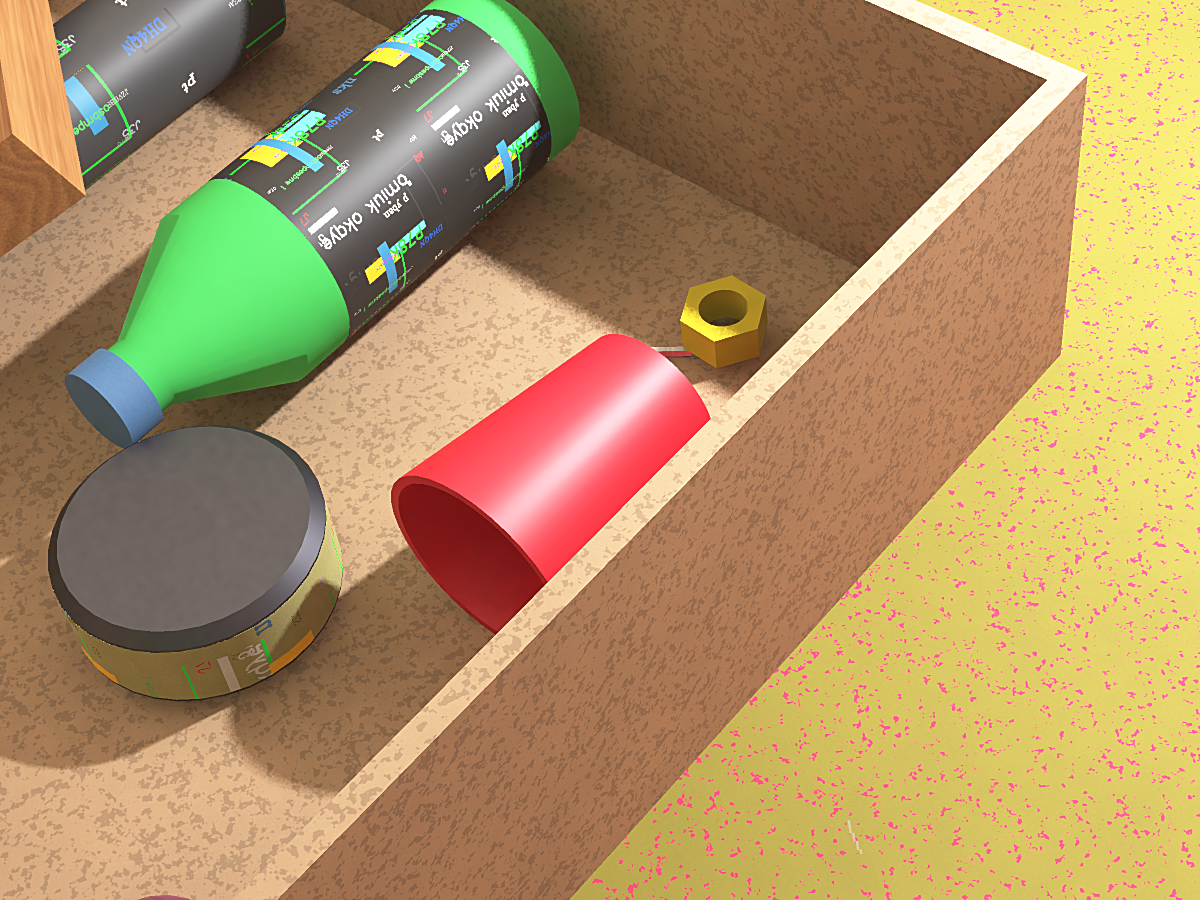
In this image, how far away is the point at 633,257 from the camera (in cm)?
75.1

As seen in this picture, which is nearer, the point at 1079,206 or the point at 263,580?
the point at 263,580

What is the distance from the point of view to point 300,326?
0.682 m

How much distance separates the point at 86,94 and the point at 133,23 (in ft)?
0.110

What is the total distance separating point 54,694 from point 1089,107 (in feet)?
1.354

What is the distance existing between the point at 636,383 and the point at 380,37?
0.265 metres

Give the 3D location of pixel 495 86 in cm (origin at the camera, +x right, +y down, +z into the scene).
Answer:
(-3.5, -12.1, 71.9)

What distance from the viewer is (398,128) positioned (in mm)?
702

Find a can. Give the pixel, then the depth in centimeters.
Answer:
(196, 562), 64.1 centimeters

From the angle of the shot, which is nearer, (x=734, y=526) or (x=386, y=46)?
(x=734, y=526)

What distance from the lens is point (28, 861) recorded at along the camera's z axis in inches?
24.54

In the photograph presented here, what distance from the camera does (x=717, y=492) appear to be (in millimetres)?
554

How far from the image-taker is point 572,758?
22.06 inches

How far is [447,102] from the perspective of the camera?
711 millimetres

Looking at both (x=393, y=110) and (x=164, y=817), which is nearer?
(x=164, y=817)

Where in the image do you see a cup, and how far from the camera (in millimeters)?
[544,474], 611 millimeters

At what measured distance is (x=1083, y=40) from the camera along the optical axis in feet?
2.633

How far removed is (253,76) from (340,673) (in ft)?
0.925

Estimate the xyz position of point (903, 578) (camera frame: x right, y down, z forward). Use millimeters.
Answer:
(92, 39, 658)
